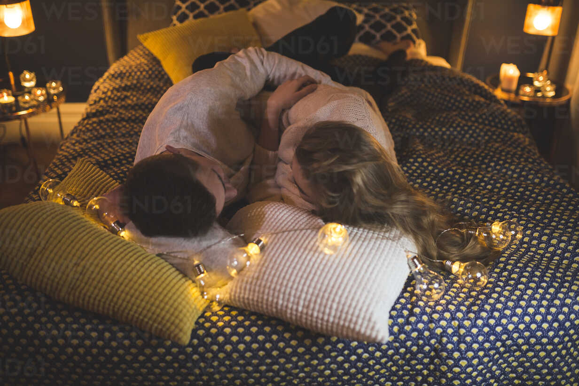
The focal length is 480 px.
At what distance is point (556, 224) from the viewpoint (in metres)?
1.34

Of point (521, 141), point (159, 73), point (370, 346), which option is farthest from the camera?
point (159, 73)

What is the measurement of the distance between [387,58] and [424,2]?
586 mm

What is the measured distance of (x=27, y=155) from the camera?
2.62 m

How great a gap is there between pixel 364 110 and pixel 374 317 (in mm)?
680

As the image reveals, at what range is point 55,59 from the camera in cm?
270

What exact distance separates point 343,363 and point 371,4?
2.10m

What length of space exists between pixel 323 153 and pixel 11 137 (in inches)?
92.3

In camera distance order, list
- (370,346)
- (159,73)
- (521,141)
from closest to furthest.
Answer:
(370,346) → (521,141) → (159,73)

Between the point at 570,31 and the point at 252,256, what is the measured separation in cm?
230

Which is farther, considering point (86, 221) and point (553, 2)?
point (553, 2)

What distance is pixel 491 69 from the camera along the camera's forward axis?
9.29 ft

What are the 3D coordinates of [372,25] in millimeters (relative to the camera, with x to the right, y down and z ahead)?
(429, -862, 2486)

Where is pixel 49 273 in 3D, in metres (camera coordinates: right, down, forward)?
(-0.51, 0.17, 1.02)

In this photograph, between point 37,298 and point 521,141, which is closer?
point 37,298

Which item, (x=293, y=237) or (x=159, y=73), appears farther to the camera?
(x=159, y=73)

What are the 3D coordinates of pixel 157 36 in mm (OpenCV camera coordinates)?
(-602, -713, 2211)

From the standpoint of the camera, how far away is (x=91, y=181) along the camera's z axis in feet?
4.53

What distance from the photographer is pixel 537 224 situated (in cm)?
133

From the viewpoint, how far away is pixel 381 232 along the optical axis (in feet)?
3.70

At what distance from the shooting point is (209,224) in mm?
1035

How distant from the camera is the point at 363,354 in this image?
106cm

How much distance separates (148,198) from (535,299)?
2.93ft
